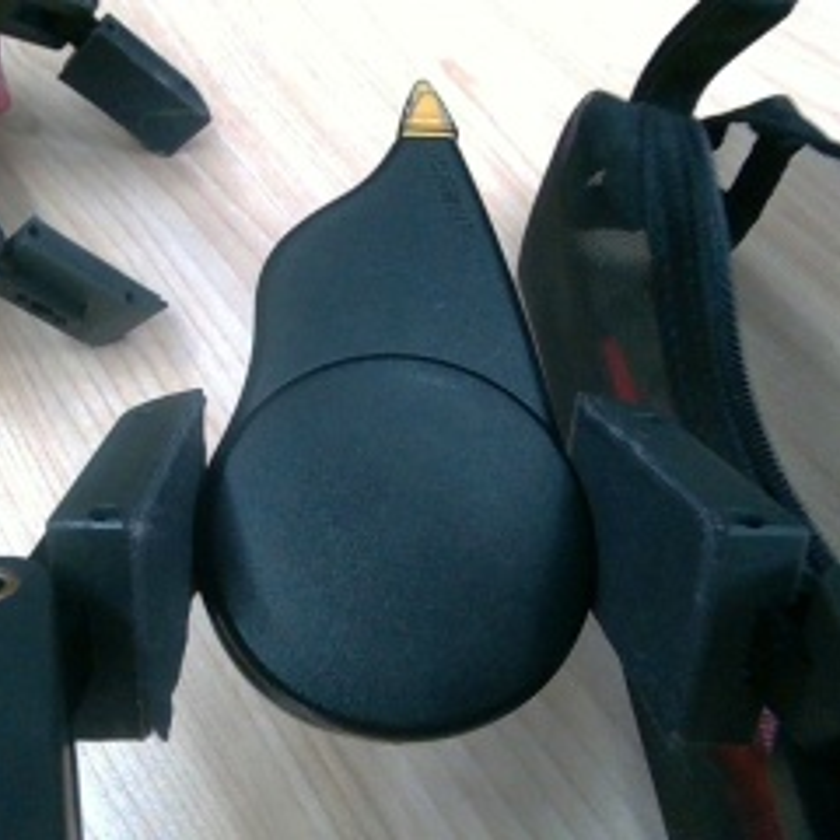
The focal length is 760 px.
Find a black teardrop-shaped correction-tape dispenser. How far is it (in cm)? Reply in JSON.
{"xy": [397, 558], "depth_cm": 7.7}
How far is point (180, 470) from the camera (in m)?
0.083
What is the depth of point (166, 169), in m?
0.240
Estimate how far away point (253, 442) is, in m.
0.083
